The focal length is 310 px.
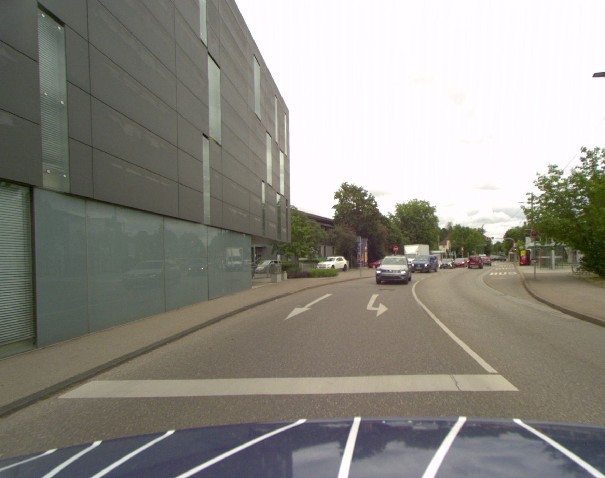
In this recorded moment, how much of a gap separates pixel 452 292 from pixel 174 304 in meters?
11.4

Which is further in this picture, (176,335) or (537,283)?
(537,283)

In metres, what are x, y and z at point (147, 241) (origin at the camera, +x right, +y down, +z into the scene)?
(-3.96, 0.10, 9.17)

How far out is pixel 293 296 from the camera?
1342 centimetres

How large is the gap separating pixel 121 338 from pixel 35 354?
1311mm

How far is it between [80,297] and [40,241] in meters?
1.33

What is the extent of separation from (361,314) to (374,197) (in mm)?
41488

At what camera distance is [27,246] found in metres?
6.36

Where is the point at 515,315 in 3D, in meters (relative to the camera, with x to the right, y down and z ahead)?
(6.16, 2.19, 7.85)

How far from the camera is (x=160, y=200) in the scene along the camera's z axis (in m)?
9.51

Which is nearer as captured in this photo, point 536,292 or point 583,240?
point 536,292

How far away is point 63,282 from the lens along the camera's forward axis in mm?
6809

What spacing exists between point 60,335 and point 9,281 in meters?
1.32

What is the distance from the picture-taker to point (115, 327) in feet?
26.0

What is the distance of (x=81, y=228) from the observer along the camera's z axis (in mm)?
7293

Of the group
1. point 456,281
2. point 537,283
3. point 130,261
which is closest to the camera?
point 130,261

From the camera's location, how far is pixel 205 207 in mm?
12254

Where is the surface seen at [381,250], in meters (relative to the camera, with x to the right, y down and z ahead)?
(13.67, 1.94, 50.89)

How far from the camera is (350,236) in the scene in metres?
41.3

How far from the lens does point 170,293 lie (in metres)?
10.0

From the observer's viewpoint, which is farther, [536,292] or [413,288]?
[413,288]

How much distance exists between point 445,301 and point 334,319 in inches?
198

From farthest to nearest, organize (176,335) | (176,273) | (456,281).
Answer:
(456,281)
(176,273)
(176,335)
